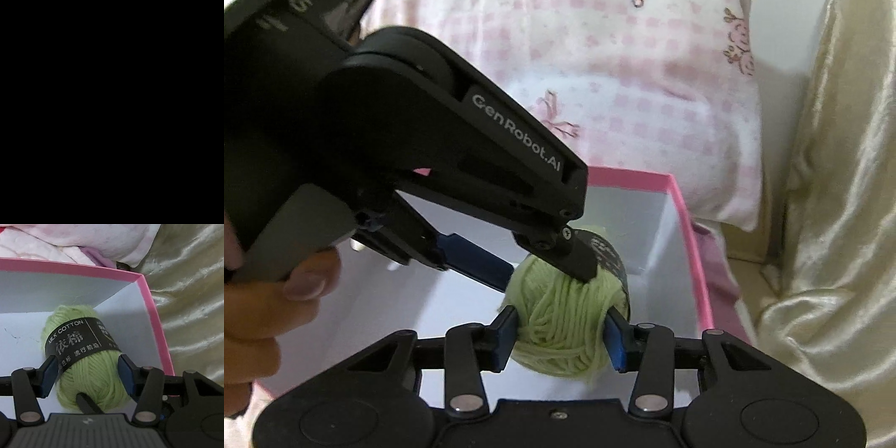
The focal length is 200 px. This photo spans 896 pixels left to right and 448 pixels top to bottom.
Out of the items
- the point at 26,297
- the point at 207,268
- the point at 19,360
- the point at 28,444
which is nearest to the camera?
the point at 28,444

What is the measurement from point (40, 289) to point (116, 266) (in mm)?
242

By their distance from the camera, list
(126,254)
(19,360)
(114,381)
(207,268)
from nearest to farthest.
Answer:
(114,381) → (19,360) → (126,254) → (207,268)

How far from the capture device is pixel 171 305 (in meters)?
0.602

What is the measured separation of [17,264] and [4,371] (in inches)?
4.82

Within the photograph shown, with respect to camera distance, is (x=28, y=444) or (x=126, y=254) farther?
(x=126, y=254)

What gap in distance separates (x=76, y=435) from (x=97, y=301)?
20.8 centimetres

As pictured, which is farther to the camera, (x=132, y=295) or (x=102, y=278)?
(x=132, y=295)

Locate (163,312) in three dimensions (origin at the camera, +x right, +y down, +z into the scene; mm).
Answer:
(164, -72, 613)

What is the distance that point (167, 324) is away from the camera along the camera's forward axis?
58.5cm

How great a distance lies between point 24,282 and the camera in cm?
14.9

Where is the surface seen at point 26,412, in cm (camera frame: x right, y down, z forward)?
(-3.0, 2.8, 6.3)

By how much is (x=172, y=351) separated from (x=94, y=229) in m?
0.430

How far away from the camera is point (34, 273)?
144mm

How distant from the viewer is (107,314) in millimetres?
255

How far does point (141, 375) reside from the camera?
108 millimetres

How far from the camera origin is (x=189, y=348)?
21.13 inches

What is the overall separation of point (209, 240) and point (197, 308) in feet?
0.703

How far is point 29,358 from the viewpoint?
0.212 meters

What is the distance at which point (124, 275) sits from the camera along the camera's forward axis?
0.200 metres

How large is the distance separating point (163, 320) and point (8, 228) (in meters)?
0.495

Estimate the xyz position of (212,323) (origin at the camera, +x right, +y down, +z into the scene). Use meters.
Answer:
(0.272, -0.025, 0.485)
